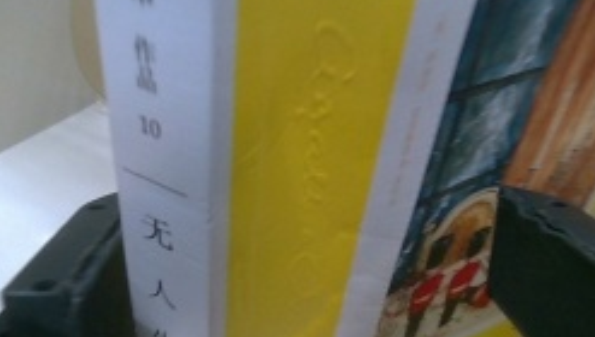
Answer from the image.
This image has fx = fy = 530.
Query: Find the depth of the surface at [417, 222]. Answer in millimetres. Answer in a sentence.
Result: That's 110 millimetres.
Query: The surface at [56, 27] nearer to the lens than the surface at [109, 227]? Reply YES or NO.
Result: NO
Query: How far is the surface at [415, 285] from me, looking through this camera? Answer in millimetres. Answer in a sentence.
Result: It's about 127 millimetres away.
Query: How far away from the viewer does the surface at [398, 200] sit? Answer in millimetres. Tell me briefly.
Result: Somewhere near 86 millimetres.
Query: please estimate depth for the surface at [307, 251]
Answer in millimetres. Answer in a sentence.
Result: The surface at [307, 251] sits about 70 millimetres away.
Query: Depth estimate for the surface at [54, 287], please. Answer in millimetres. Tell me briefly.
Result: Estimated at 62 millimetres.
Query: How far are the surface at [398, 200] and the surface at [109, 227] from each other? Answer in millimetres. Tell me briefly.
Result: Looks like 45 millimetres.
